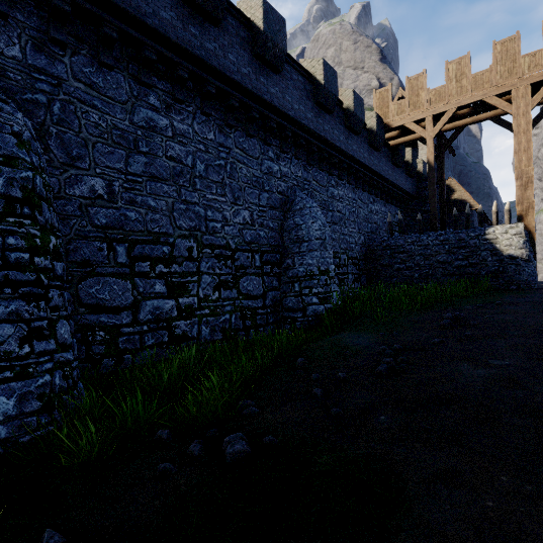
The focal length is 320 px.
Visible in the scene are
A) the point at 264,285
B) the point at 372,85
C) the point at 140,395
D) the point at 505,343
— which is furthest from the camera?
the point at 372,85

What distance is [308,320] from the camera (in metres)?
12.2

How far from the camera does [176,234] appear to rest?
29.9ft

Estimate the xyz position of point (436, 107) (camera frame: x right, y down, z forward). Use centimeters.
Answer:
(897, -892, 1799)

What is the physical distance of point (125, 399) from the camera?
615 cm

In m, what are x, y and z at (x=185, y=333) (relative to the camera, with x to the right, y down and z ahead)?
(-2.46, 1.77, 9.17)

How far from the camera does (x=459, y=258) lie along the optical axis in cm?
1639

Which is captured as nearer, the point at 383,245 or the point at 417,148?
the point at 383,245

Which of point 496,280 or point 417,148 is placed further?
point 417,148

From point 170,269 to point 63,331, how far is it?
11.7 ft

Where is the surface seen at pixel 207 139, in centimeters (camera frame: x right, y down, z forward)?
(-200, -412, 1019)

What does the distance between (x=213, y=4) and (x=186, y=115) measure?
10.5 feet

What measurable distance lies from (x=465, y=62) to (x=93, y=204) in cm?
1952

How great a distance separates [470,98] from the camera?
16985mm

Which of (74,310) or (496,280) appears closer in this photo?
(74,310)

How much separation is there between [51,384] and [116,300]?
2.83 metres

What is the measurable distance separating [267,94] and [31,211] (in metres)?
9.22

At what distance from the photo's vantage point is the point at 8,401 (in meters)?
4.54

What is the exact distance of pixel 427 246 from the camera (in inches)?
688

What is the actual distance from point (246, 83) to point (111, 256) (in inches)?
290

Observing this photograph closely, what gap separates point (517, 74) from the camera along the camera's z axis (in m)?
15.8

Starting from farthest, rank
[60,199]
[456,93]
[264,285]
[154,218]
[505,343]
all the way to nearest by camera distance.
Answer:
[456,93] → [264,285] → [154,218] → [505,343] → [60,199]

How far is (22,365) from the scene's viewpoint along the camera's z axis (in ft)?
15.8
